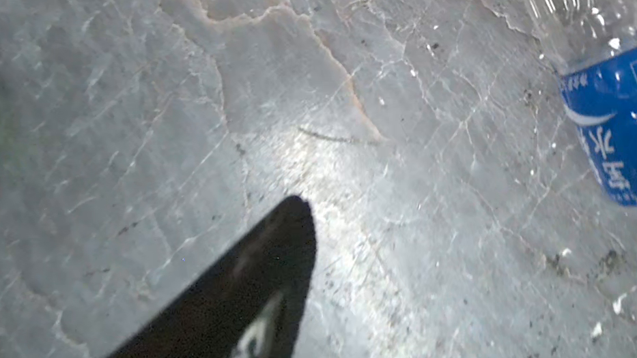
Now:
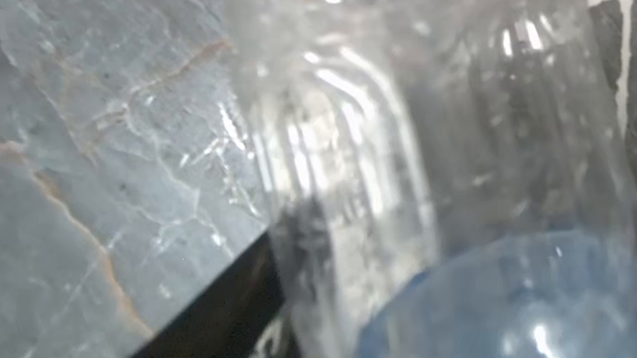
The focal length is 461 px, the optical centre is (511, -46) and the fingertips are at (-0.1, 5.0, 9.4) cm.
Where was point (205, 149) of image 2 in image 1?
[410, 23]
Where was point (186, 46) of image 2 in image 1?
out of view
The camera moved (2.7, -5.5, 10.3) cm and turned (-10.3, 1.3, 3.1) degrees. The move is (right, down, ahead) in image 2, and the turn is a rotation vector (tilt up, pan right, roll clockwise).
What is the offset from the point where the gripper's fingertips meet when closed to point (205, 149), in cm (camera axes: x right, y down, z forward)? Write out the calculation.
Same point in image 1: (410, 23)
Lens distortion: small
Corrected for the turn = (410, 23) rotated by (10.3, -1.3, -3.1) degrees = (402, -55)
Parallax in y = -55 − 149 = -204 px
Pixels from centre = -55 − (-46) = -9 px
Depth = (focal length × move down − pixels from centre × move ahead) / parallax = (461 × (-5.5) − (-9) × 10.3) / (-204) = (-2535.5 − (-92.7)) / (-204) = -2442.8 / (-204) = 12.0 cm
Right of the camera ≈ -7.9 cm
Down from the camera ≈ 4.8 cm
Offset = (right, down, depth) − fingertips = (-7.9, 4.8, 12.0) − (-0.1, 5.0, 9.4) = (-7.8, -0.2, 2.6) cm
Between the fingers? no
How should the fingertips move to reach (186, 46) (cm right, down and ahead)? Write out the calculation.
Same point in image 1: out of view, so can't triangulate
Estimated depth ≈ 12.2 cm
Right of the camera = (x − centre x) × depth / focal length = (186 − 511) × 12.2 / 461 = -8.6 cm
Down from the camera = (y − centre y) × depth / focal length = (46 − (-46)) × 12.2 / 461 = 2.4 cm
Offset = (right, down, depth) − fingertips = (-8.6, 2.4, 12.2) − (-0.1, 5.0, 9.4) = (-8.5, -2.6, 2.8) cm
Between the fingers? no
